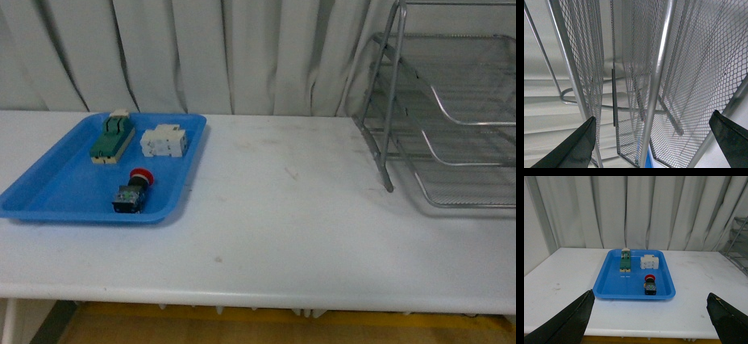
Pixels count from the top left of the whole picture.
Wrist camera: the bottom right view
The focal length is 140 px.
### Fingertips: closer than 790 millimeters to the blue tray at (611, 288)?
yes

### What's the straight-line gap from fingertip to the button at (650, 285)?
368 millimeters

